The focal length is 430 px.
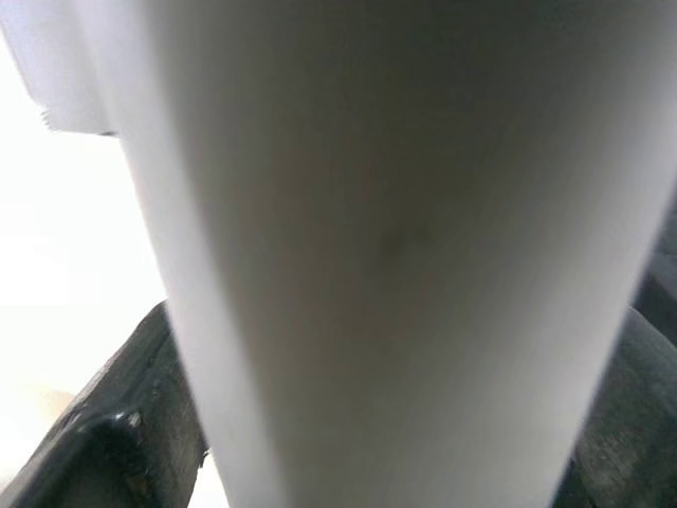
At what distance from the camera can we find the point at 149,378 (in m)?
0.06

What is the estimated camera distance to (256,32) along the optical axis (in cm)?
4.0

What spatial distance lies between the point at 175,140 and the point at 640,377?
0.226 ft

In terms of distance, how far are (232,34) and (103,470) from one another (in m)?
0.06

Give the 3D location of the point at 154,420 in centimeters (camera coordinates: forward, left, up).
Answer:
(5.9, 2.5, -2.4)

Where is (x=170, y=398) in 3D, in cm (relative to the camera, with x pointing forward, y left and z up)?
(6.2, 2.4, -2.2)

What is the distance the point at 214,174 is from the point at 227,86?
0.40 inches

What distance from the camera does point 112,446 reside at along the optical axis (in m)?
0.06

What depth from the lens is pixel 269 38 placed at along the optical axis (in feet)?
0.13

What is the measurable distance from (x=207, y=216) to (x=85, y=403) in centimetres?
3.2

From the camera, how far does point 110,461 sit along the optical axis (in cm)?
5.6

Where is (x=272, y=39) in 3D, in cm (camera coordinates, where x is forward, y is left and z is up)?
(4.0, 0.6, 1.9)

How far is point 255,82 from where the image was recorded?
0.04m

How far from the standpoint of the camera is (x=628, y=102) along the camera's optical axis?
0.143 ft

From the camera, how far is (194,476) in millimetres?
69

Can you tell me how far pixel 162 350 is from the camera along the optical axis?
0.07 m
